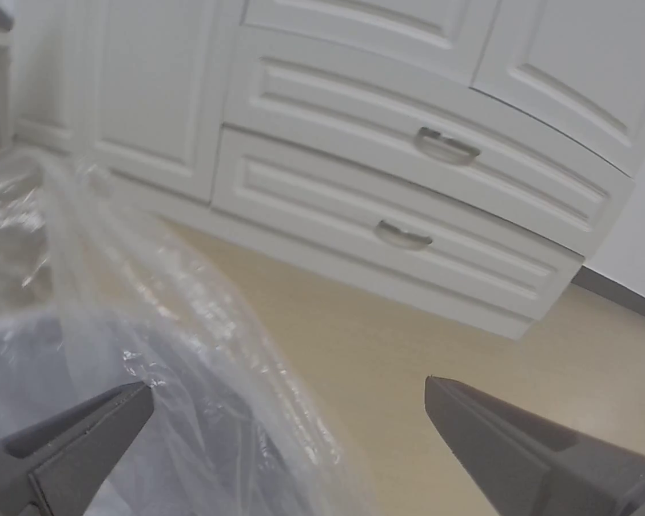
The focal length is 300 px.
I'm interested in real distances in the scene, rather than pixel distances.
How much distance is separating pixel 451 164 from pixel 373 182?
0.140 meters

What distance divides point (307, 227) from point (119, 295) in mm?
378

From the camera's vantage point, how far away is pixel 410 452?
1.259ft

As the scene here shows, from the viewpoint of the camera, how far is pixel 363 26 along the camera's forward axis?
0.390 m

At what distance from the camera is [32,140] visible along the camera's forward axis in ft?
1.939

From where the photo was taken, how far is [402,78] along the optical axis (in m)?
0.419

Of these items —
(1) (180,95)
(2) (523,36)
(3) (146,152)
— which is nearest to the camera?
(2) (523,36)

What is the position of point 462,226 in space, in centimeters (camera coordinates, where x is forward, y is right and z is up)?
(54.0, 26.5, 5.6)

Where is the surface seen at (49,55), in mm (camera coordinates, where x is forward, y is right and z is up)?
(449, -675, 507)

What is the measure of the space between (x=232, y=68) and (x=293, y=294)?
0.443 metres

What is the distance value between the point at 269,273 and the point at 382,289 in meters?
0.251

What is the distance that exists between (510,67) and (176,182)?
681 millimetres

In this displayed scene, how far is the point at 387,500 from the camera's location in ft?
1.047

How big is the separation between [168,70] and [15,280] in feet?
1.620

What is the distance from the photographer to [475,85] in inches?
16.24

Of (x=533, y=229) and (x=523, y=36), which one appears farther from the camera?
(x=533, y=229)

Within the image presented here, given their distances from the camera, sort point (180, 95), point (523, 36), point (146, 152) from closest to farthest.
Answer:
1. point (523, 36)
2. point (180, 95)
3. point (146, 152)

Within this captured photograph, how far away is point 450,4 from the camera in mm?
353

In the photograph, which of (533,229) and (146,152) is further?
(146,152)

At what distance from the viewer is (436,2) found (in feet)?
1.164

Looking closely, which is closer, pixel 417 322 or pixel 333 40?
pixel 333 40

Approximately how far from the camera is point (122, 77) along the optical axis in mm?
477

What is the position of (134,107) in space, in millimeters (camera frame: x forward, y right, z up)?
(511, -398, 322)
